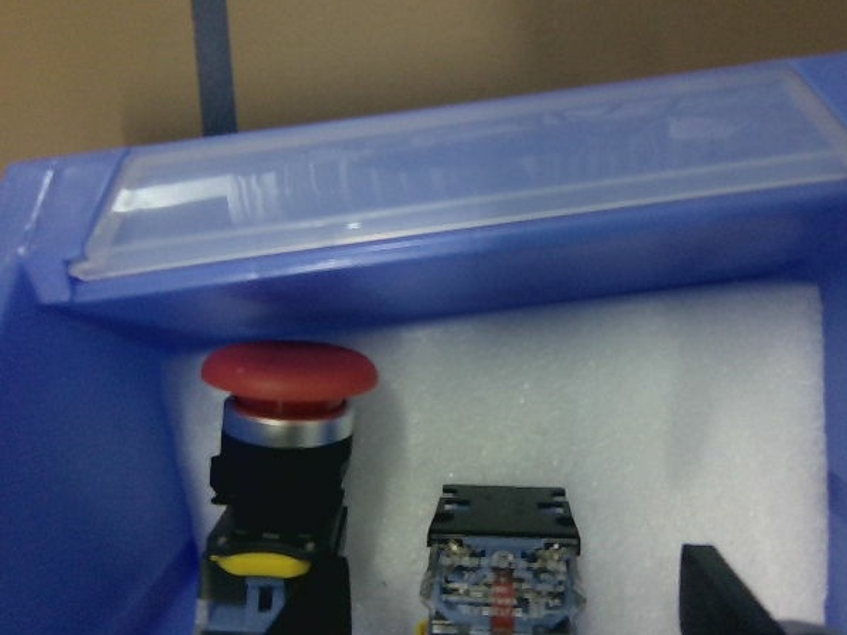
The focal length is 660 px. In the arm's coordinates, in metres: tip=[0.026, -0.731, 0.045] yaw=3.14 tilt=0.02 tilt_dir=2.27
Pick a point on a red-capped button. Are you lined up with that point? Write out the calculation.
Red-capped button: pixel (304, 380)
Going straight down, the gripper lands at: (509, 572)
Offset right in the picture ≈ -0.044 m
Offset up in the picture ≈ 0.051 m
Picture right, in the arm's axes = (cos(yaw), sin(yaw)) = (cos(3.14), sin(3.14)) = (-1.000, 0.002)
Picture up, in the arm's axes = (-sin(yaw), cos(yaw)) = (-0.002, -1.000)
Move = offset right × picture right + offset up × picture up = -0.044 × (-1.000, 0.002) + 0.051 × (-0.002, -1.000) = (0.044, -0.051) m
Goal = tip + move = (0.026, -0.731) + (0.044, -0.051) = (0.070, -0.782) m
Distance to move = √(0.044² + (-0.051)²) = 0.067 m
Lined up (within 0.02 m)? 0.067 ≥ 0.02, so no
